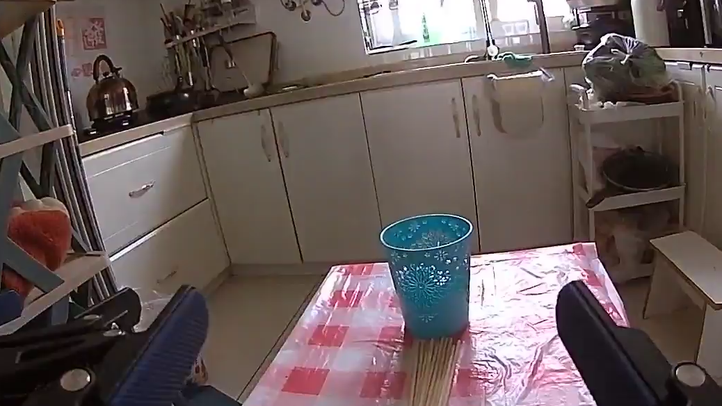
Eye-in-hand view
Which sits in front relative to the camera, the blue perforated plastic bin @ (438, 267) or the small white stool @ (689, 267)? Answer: blue perforated plastic bin
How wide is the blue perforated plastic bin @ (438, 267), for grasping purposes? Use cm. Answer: 11.4
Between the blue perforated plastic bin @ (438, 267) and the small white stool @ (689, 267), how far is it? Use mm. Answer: 796
